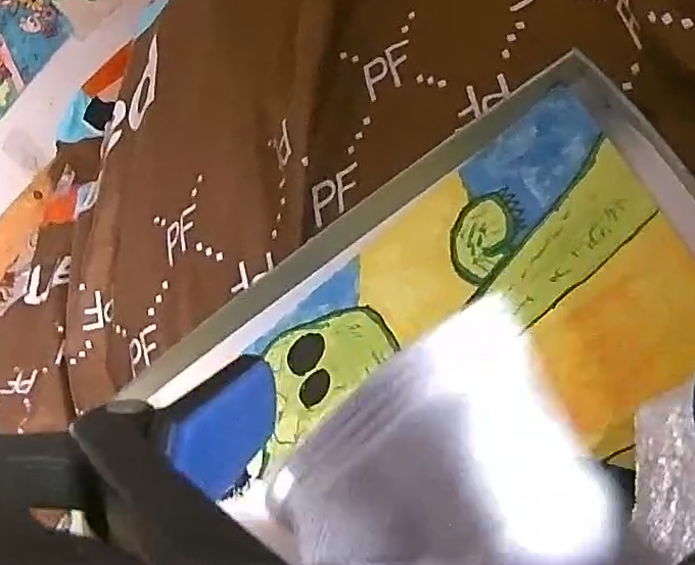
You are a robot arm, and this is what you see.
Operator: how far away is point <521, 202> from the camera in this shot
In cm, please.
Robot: I'd estimate 32.8 cm.
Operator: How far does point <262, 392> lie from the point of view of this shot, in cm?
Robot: About 13.8 cm.
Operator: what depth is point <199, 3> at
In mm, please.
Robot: Looks like 537 mm.
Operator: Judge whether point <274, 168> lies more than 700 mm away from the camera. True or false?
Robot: false
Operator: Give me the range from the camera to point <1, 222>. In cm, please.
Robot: Close to 87.1 cm.
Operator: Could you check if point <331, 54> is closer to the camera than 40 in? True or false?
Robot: true
